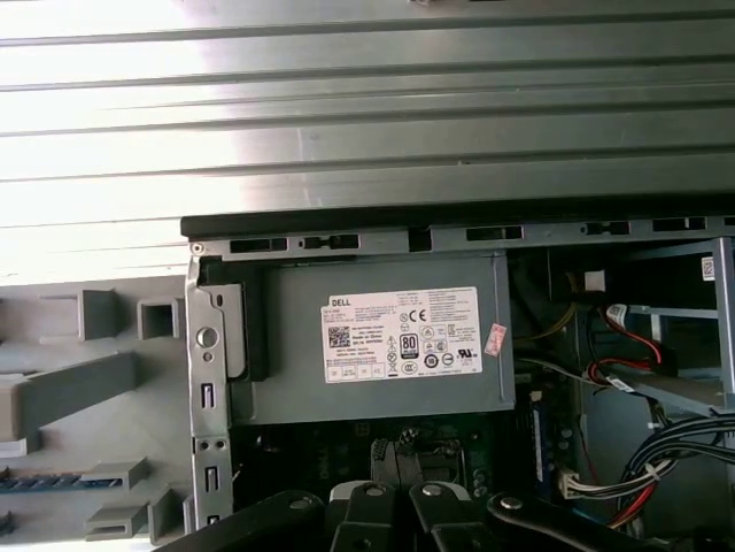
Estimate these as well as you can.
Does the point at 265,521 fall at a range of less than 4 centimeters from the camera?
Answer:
no
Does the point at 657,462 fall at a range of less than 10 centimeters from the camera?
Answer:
no
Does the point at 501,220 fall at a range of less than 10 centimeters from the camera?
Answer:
no
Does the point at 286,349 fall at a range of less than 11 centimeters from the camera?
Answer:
no
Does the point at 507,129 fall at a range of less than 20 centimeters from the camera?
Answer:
no
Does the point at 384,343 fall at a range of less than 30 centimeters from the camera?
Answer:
yes
